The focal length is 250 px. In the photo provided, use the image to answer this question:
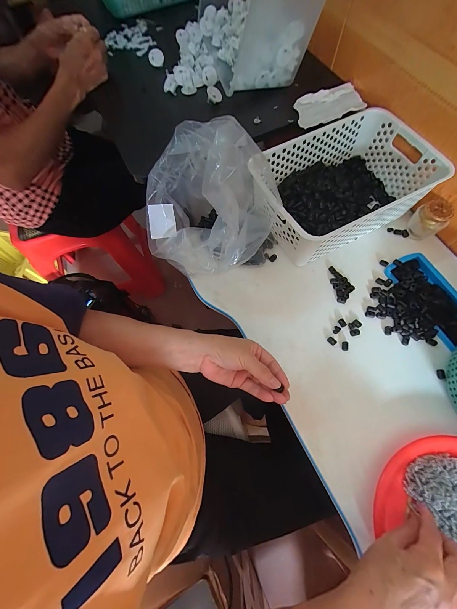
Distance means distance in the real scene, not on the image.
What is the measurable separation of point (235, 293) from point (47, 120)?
2.070 ft

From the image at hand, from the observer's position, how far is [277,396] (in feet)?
1.109

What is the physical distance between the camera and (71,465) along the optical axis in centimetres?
19.0

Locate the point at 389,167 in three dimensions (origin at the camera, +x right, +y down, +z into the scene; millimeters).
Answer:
(349, -299, 553)

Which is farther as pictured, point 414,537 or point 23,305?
point 414,537

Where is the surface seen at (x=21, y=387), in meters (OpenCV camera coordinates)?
(-0.154, 0.062, 0.189)

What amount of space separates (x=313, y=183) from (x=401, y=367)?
383mm

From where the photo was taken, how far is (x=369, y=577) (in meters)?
0.266

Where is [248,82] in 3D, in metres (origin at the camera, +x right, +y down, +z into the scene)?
(0.042, -0.471, 0.539)

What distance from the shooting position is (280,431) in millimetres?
520

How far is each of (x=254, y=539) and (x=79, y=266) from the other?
52.94 inches

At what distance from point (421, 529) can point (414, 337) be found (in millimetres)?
269

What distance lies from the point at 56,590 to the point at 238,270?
17.00 inches

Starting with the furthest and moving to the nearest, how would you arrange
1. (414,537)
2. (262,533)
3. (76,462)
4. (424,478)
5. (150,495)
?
(262,533) → (424,478) → (414,537) → (150,495) → (76,462)

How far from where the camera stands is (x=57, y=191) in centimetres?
67.8

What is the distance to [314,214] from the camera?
0.505 m

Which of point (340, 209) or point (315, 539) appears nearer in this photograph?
point (340, 209)

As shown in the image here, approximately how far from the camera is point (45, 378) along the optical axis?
0.682 feet

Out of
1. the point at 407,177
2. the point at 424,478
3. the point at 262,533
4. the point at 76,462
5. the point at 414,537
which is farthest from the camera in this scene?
the point at 407,177

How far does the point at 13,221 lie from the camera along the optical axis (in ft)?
2.319

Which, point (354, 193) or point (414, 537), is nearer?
point (414, 537)

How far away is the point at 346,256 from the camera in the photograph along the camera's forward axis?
505 mm

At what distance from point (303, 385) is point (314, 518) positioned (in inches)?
10.75
